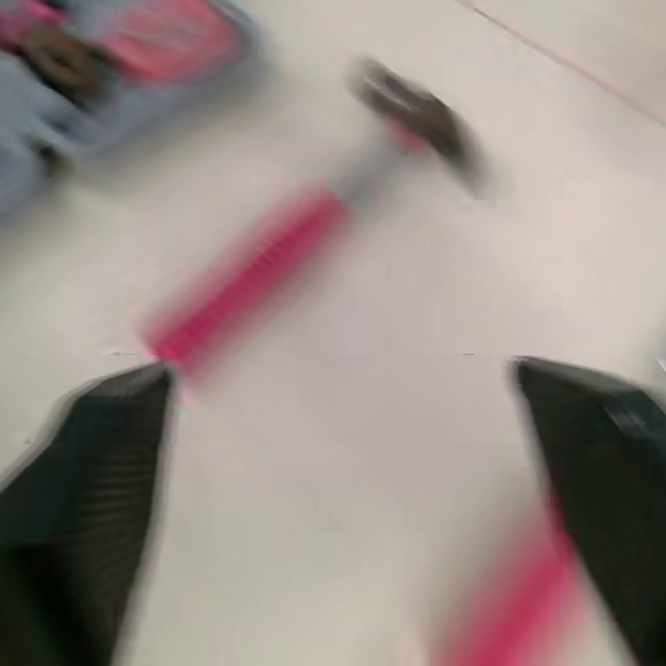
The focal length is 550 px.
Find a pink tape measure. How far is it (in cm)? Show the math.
Location: (163, 40)
Edge pixels: (101, 40), (237, 40)
Apparent size = 237 - 101 = 136 px
Physical size ≈ 6.8 cm
Depth = focal length × physical size / apparent size = 550 × 6.8 / 136 = 27.5 cm
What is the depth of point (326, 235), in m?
0.232
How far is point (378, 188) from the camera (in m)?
0.243
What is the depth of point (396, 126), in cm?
25.5
